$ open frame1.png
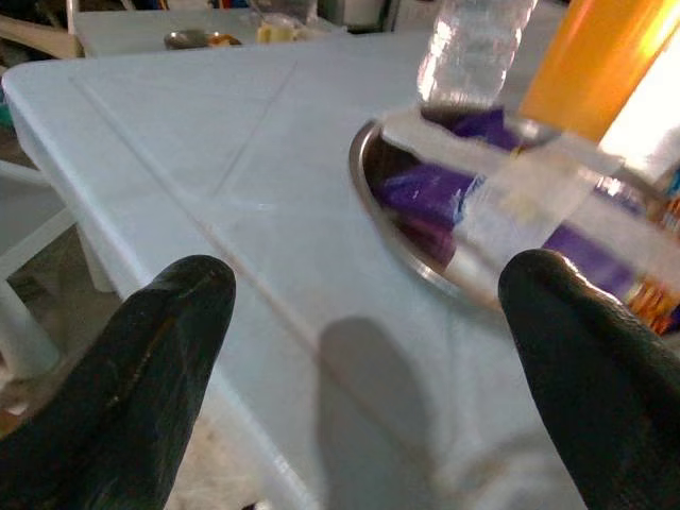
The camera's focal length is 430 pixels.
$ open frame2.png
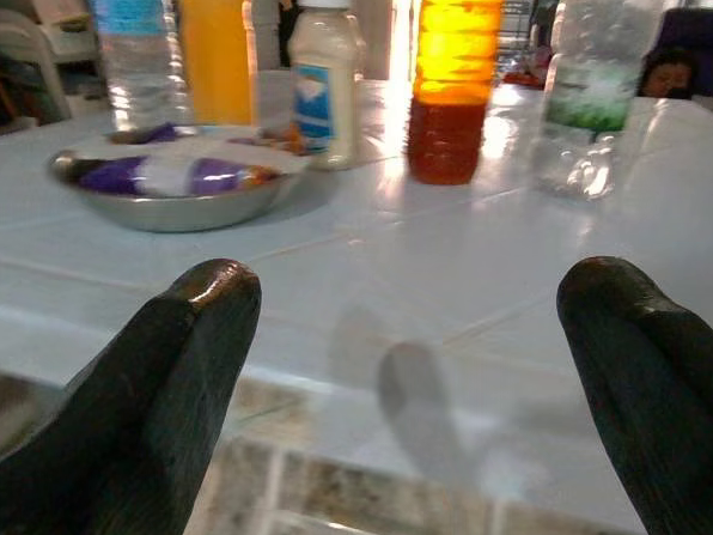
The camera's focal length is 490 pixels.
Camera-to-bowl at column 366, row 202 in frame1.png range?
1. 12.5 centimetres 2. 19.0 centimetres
2

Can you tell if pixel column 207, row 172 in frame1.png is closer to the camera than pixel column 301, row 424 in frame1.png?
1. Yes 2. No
2

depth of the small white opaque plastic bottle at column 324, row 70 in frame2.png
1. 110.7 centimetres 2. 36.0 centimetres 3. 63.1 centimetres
2

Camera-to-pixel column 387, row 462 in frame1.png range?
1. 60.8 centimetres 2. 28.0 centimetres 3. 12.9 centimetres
3

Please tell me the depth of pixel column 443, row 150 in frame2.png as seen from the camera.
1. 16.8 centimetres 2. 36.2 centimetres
2

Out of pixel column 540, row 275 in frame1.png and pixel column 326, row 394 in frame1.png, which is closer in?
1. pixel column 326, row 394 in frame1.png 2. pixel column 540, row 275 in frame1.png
2

